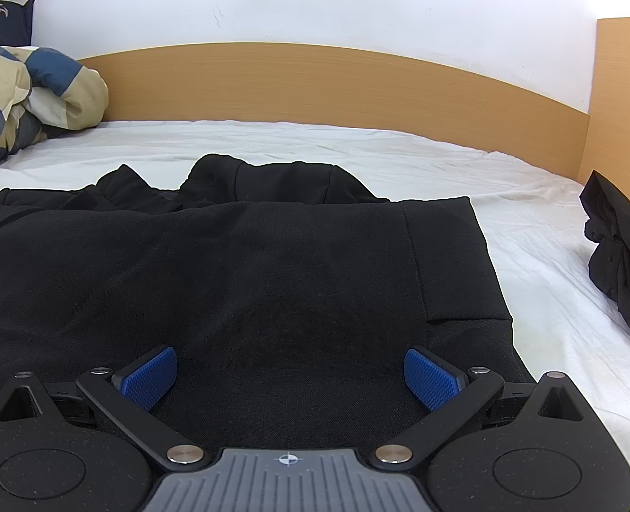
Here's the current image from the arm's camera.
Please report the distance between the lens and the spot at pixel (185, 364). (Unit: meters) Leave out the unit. 0.145
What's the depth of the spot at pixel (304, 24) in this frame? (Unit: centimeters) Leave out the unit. 79.1
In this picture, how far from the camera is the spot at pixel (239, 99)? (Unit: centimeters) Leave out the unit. 87.2
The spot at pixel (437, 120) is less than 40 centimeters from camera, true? No
